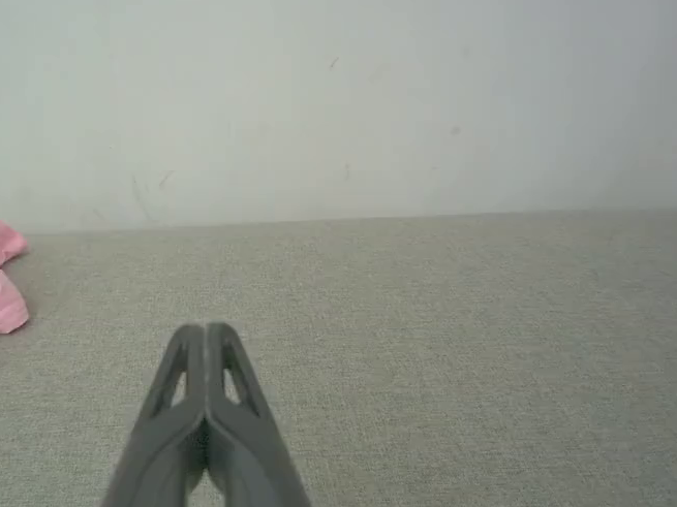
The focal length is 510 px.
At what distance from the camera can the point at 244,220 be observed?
0.669 m

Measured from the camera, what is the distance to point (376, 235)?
0.478 meters

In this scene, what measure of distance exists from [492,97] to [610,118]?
15.4 cm

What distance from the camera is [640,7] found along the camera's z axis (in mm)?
630

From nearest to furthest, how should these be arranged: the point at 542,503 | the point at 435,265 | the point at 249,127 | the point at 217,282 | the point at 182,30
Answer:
the point at 542,503, the point at 217,282, the point at 435,265, the point at 182,30, the point at 249,127

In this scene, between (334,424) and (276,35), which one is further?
(276,35)

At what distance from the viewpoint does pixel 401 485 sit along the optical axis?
0.845 ft

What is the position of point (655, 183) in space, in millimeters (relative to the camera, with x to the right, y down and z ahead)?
(403, -91, 762)

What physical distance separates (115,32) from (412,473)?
0.506m

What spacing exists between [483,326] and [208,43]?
403 mm

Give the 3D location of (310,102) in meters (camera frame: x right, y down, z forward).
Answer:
(-0.034, -0.174, 0.606)

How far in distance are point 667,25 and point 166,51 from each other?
55.3 centimetres

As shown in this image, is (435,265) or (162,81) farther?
(162,81)

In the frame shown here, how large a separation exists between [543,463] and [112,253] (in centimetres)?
35.0

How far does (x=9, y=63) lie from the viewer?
50.4 centimetres

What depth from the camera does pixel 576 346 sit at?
35.6cm

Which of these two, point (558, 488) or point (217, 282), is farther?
point (217, 282)

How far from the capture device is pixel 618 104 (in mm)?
690

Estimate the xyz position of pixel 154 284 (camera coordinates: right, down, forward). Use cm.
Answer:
(-14.3, 2.4, 38.3)

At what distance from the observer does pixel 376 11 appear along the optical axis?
1.863 feet

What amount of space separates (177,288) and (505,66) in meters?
0.462

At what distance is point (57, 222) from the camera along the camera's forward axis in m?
0.616

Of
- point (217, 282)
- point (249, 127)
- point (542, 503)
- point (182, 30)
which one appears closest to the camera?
point (542, 503)
